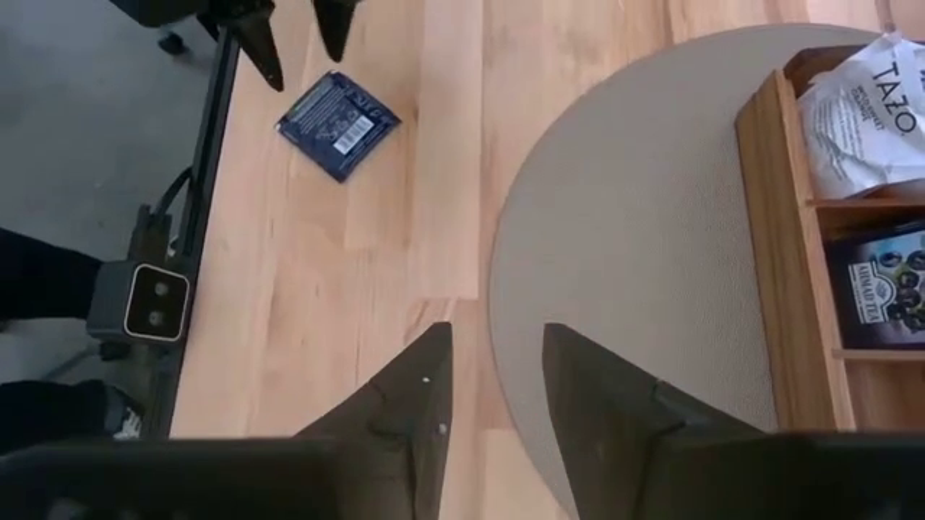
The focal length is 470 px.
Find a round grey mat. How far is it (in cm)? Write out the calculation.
Pixel: (635, 217)
Endpoints: (500, 217), (755, 281)
Span in the image = √((755 - 500)² + (281 - 217)²) = 263 px
Actual span ≈ 16.1 cm
Depth = focal length · actual span / span in the image = 470 · 16.1 / 263 = 28.8 cm
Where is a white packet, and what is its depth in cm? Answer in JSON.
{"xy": [875, 117], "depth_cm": 23.3}
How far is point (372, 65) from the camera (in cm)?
35.9
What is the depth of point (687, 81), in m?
0.324
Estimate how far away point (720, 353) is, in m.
0.274
